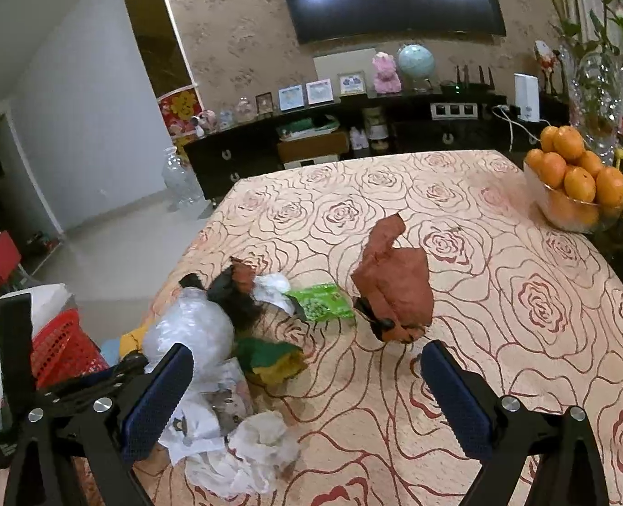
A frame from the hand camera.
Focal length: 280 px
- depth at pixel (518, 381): 0.166m
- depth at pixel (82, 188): 2.184m
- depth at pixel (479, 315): 0.231m
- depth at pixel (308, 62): 1.410m
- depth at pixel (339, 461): 0.162m
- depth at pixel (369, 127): 1.384m
